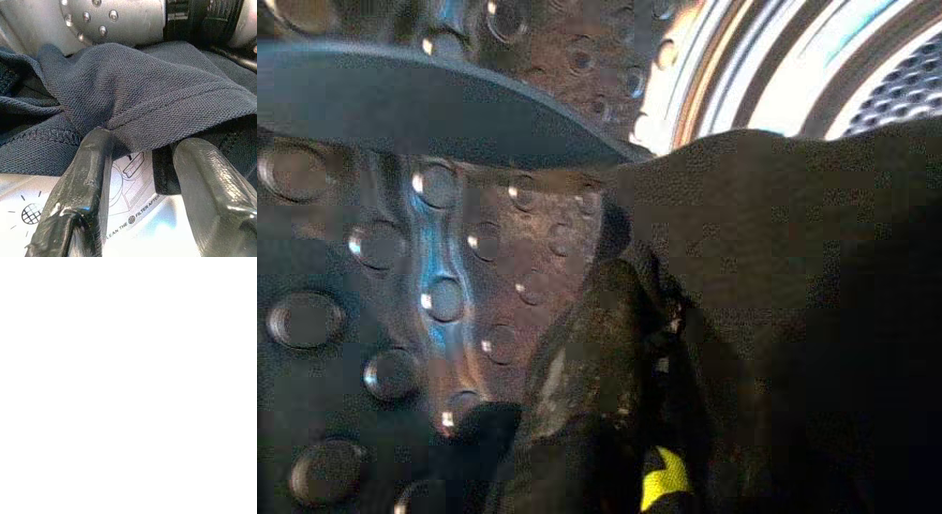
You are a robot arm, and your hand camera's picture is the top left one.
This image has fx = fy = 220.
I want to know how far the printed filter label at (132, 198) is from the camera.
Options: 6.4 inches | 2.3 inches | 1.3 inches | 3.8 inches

6.4 inches

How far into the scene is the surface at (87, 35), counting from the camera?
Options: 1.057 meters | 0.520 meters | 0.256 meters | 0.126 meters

0.126 meters

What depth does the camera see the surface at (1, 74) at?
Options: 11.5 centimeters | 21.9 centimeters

11.5 centimeters

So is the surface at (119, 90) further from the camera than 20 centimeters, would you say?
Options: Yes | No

No

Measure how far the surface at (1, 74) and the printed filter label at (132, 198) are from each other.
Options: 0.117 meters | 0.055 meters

0.117 meters

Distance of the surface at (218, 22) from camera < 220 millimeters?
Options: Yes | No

Yes

